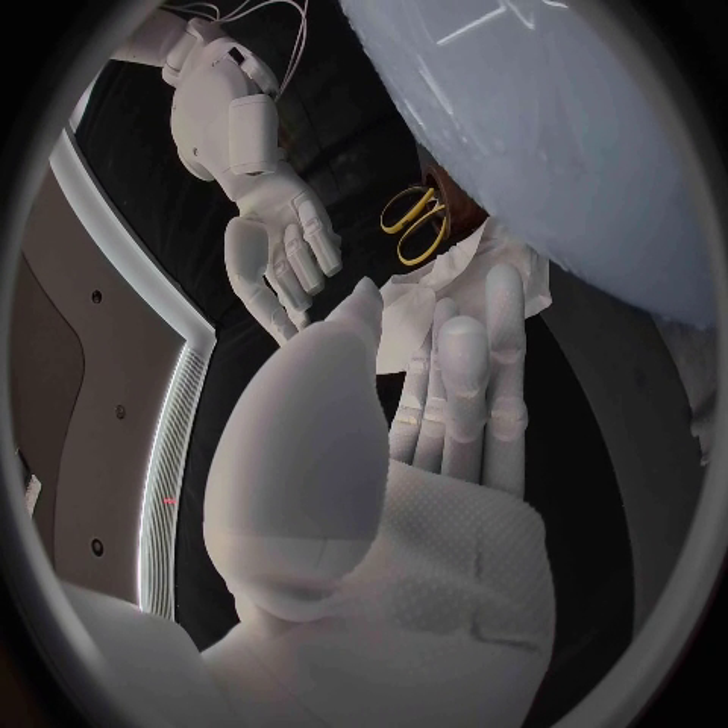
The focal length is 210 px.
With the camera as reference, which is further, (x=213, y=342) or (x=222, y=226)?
(x=213, y=342)

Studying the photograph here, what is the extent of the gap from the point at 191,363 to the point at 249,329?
50.3cm

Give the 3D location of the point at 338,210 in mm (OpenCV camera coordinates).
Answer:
(-140, -632, 941)

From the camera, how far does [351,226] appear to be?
102.9 centimetres

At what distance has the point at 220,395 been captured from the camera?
1060 millimetres

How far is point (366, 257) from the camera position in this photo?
88.7 centimetres

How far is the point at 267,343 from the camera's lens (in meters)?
1.01

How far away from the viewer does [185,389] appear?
3.512ft

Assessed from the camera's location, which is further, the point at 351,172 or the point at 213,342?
the point at 213,342

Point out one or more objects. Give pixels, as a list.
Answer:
- mask (407, 311)
- balloon (561, 137)
- yellow-handled scissors (413, 223)

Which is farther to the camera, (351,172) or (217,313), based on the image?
(217,313)

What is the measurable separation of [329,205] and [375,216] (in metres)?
0.24

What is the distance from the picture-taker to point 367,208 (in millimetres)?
950

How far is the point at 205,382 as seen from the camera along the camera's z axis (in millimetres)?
1231

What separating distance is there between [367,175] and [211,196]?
0.79 metres

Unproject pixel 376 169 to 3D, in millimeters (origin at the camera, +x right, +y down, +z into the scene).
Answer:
(49, -736, 809)

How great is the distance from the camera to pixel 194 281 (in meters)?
1.05

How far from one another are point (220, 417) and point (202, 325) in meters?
0.67
